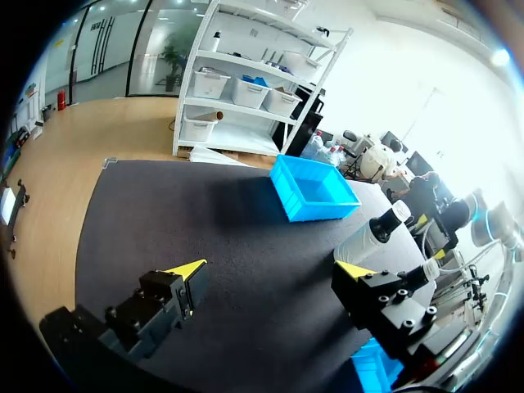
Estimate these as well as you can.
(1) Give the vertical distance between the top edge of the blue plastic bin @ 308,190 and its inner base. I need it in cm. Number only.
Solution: 6.6
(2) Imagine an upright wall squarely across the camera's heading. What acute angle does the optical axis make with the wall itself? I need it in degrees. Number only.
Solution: 48
